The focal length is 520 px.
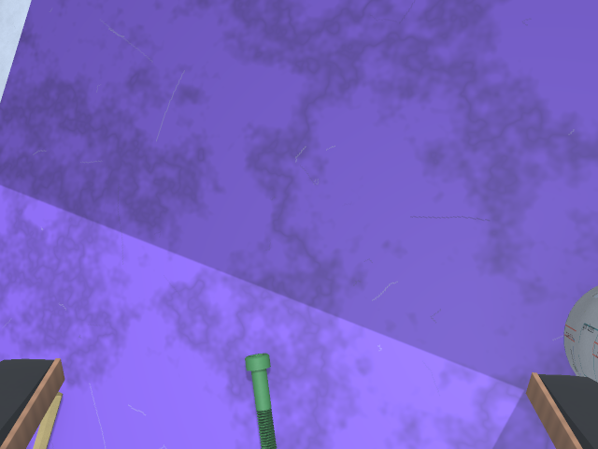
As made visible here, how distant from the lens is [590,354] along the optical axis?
0.583 ft

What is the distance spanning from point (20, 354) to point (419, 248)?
0.244 m

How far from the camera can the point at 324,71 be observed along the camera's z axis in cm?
26.7

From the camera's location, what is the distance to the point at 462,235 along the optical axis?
0.242 m

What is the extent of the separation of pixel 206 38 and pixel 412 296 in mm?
178

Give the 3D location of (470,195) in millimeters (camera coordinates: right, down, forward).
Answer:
(79, -13, 242)

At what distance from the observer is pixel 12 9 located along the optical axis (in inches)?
52.77

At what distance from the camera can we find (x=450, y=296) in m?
0.242

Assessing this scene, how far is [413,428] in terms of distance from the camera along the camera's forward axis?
0.796 feet

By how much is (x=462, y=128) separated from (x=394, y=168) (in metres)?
0.036

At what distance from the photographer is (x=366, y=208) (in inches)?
10.07

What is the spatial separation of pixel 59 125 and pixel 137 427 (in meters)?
0.183

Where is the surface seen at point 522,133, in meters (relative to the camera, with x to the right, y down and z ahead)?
(0.101, -0.041, 0.237)

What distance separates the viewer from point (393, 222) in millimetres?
252

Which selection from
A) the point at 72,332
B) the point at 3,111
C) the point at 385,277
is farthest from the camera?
the point at 3,111

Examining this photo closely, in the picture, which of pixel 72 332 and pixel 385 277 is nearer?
pixel 385 277

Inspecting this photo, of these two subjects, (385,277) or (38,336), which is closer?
(385,277)
